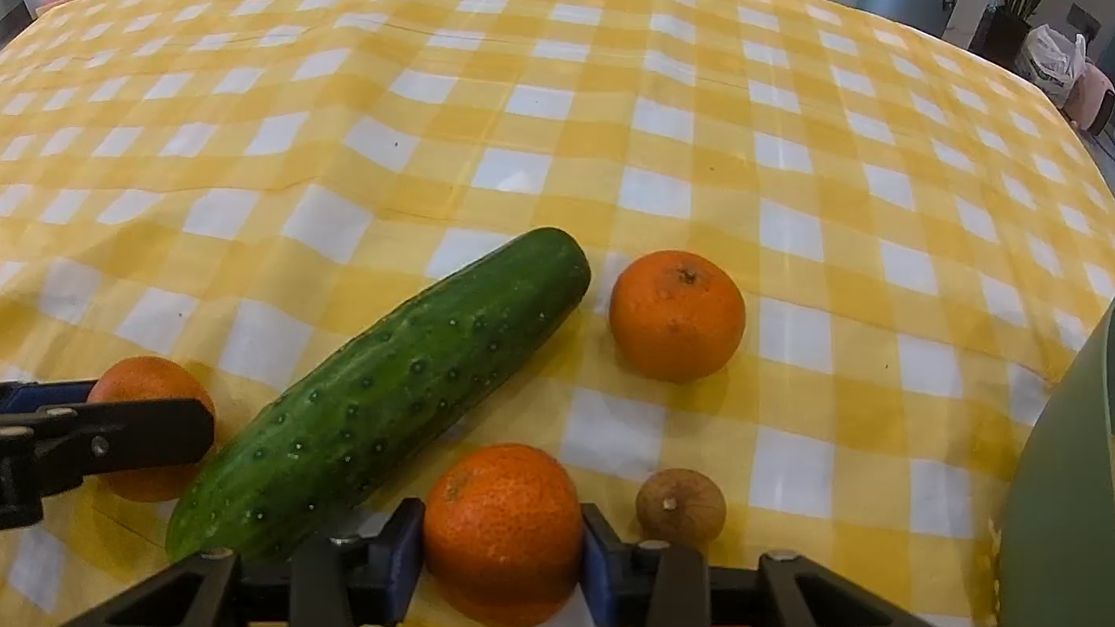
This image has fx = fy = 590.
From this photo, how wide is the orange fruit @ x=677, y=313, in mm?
About 43 mm across.

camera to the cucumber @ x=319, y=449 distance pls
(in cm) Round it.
Looks like 15 cm.

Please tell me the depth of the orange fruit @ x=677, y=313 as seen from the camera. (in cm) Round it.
The orange fruit @ x=677, y=313 sits about 17 cm away.

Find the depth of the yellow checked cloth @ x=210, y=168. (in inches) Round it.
It's 10 in away.

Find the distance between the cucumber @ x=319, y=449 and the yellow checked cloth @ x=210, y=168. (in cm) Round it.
About 19 cm, straight-line.

